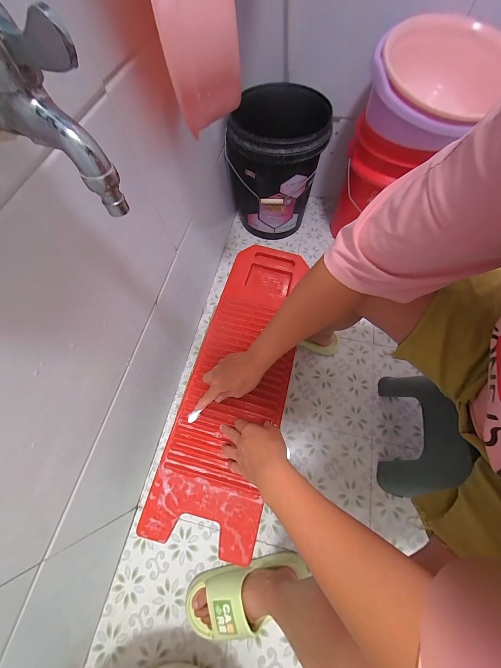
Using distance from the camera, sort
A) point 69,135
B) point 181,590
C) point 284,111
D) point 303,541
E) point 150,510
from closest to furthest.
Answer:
point 69,135
point 303,541
point 150,510
point 181,590
point 284,111

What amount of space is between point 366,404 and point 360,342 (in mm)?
204

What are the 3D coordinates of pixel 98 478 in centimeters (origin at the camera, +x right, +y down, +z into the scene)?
(-39.4, 37.4, 60.9)

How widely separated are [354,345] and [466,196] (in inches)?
26.70

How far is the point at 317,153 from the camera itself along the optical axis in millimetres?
693

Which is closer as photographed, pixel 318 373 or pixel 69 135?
pixel 69 135

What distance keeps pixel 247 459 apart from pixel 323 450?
0.45 m

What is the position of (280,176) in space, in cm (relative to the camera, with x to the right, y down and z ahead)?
(9.5, -49.8, 74.2)

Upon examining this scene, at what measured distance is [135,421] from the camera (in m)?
0.69

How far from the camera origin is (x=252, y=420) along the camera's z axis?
45.4cm

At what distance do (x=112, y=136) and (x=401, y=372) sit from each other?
2.963ft

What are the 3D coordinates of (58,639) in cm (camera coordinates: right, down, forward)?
(-42.2, 67.3, 51.7)

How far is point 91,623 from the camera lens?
0.56 meters

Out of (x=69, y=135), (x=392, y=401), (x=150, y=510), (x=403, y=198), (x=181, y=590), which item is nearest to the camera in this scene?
(x=69, y=135)

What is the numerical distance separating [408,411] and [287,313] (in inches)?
24.85

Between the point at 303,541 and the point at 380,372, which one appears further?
the point at 380,372

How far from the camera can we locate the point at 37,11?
3.63 inches

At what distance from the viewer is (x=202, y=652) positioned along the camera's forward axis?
516mm

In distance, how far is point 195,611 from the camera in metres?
0.52

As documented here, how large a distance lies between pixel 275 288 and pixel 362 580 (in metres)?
0.51

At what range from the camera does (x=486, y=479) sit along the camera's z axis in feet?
1.09

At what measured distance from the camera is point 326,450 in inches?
26.60
